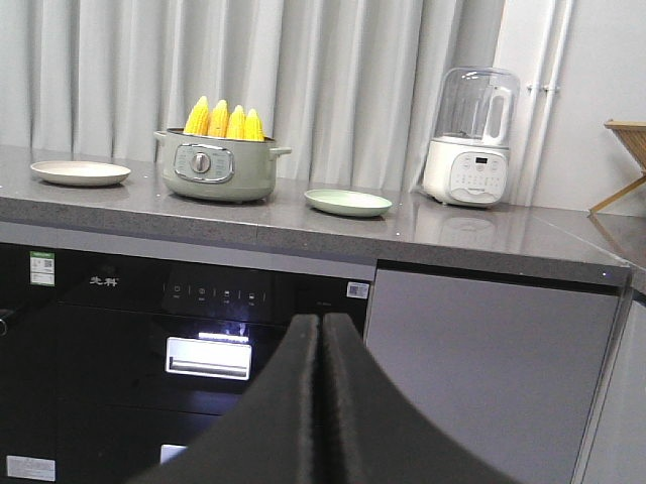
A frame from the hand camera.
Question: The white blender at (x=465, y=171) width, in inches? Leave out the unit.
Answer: 8.2

